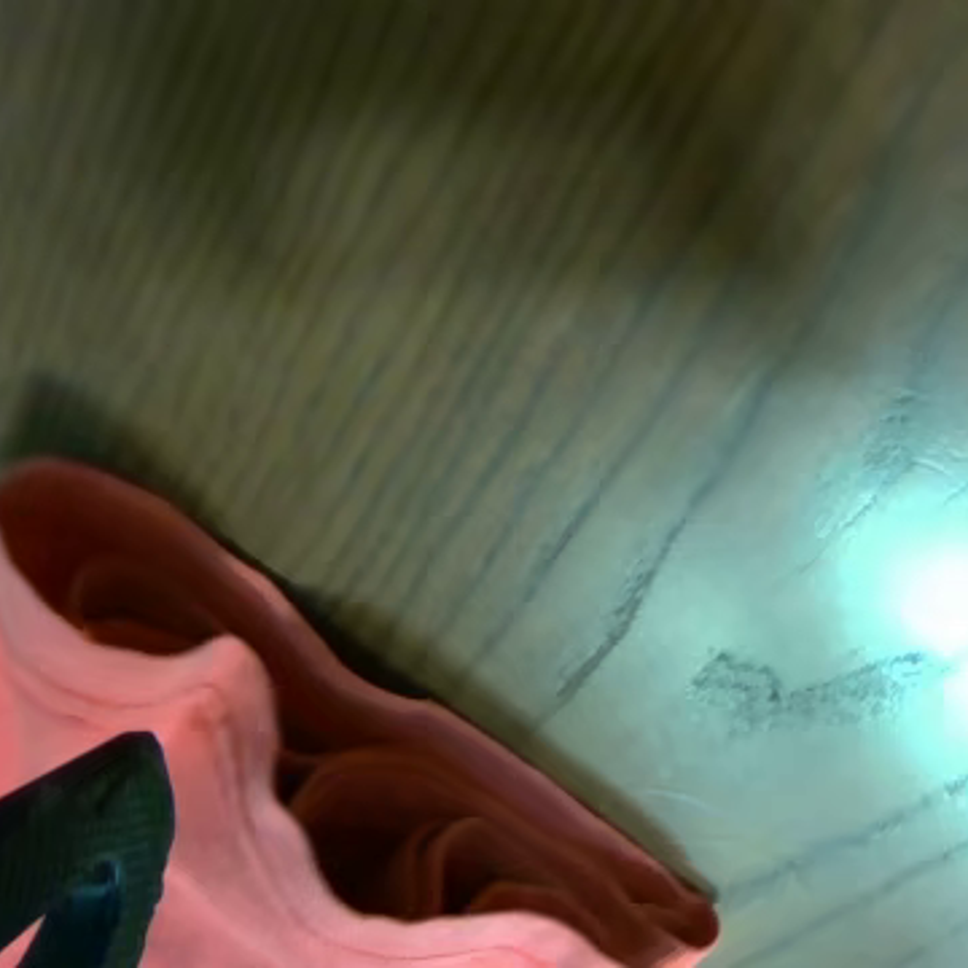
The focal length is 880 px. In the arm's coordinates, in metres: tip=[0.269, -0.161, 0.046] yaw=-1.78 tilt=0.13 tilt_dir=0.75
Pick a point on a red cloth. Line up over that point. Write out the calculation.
Red cloth: pixel (380, 848)
Spot straight below the gripper: (631, 559)
Gap right in the picture ≈ -0.045 m
Gap up in the picture ≈ -0.057 m
Picture right, in the arm's axes = (cos(yaw), sin(yaw)) = (cos(-1.78), sin(-1.78)) = (-0.208, -0.978)
Picture up, in the arm's axes = (-sin(yaw), cos(yaw)) = (0.978, -0.208)
Move = gap right × picture right + gap up × picture up = -0.045 × (-0.208, -0.978) + (-0.057) × (0.978, -0.208) = (-0.046, 0.056) m
Target = tip + move = (0.269, -0.161) + (-0.046, 0.056) = (0.223, -0.105) m
Length of the move = √((-0.046)² + 0.056²) = 0.072 m
Lined up before moving (within 0.02 m)? 0.072 ≥ 0.02, so no
